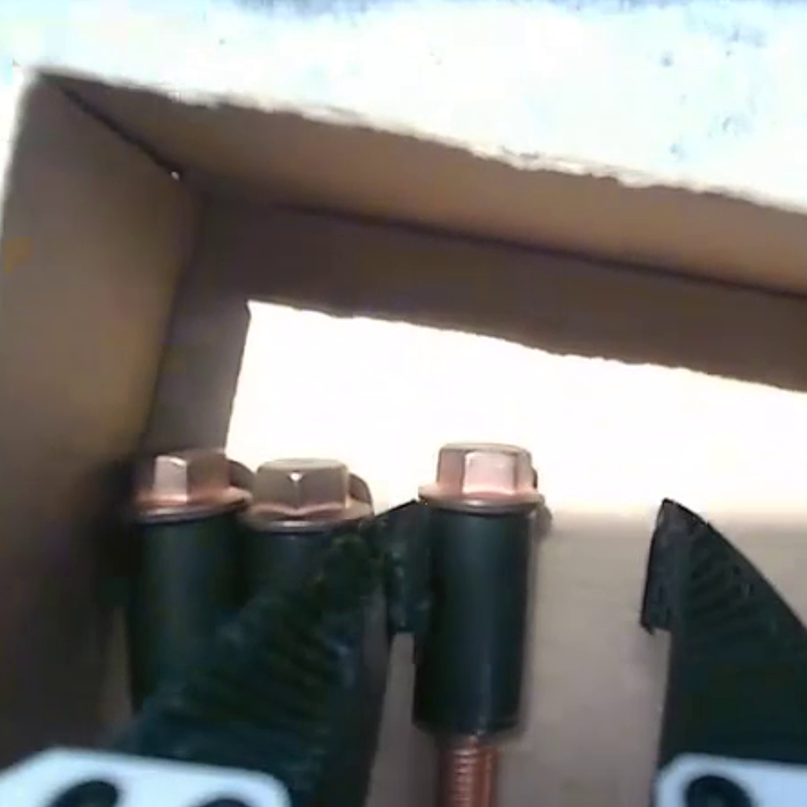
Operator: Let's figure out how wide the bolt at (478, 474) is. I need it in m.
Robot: 0.01
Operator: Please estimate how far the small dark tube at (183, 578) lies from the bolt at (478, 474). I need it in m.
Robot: 0.05
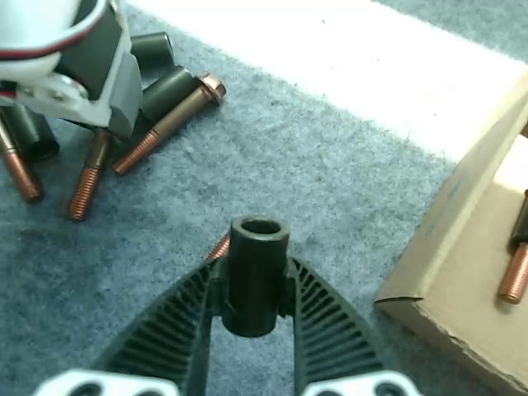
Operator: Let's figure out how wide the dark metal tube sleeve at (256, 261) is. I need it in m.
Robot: 0.02
